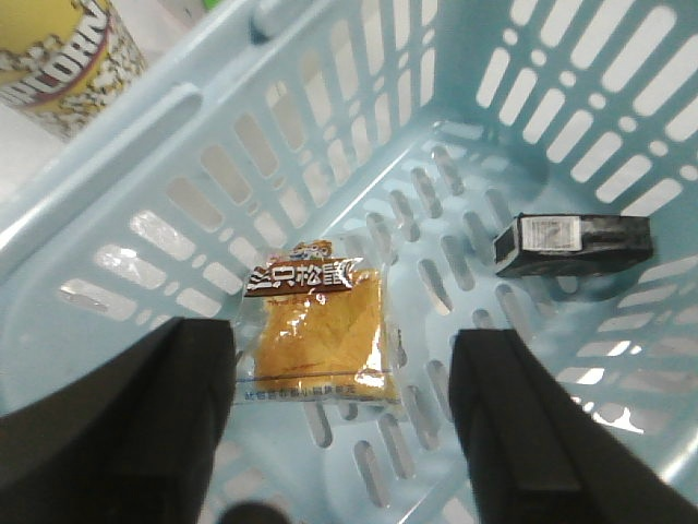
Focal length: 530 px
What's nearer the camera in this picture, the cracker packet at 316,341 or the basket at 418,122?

The cracker packet.

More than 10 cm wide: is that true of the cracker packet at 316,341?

No.

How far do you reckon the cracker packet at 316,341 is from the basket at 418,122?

~16.5 cm.

